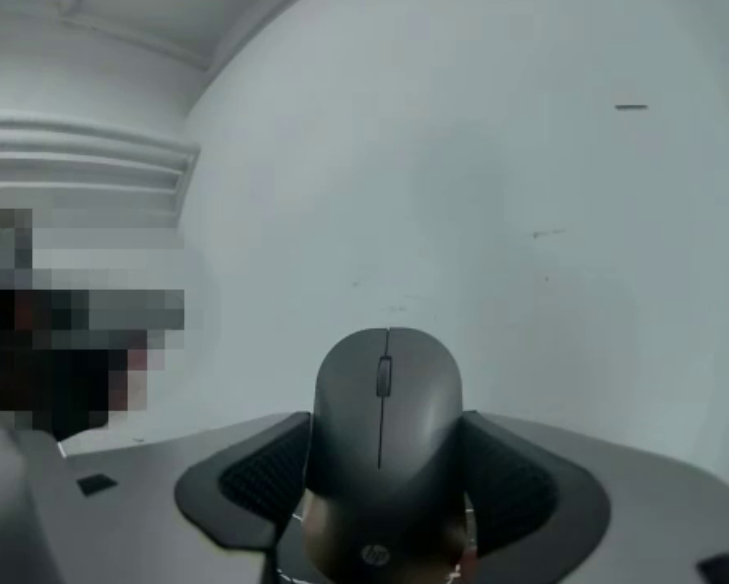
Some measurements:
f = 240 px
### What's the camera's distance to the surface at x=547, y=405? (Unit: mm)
Roughly 459 millimeters.

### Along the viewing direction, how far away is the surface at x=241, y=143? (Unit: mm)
Maybe 965 millimeters.

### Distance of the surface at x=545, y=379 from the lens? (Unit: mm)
About 462 millimeters.

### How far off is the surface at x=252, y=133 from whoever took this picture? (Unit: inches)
Maybe 36.1 inches.

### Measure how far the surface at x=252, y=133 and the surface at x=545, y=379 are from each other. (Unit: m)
I'd say 1.352 meters.

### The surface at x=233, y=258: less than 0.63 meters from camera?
nope

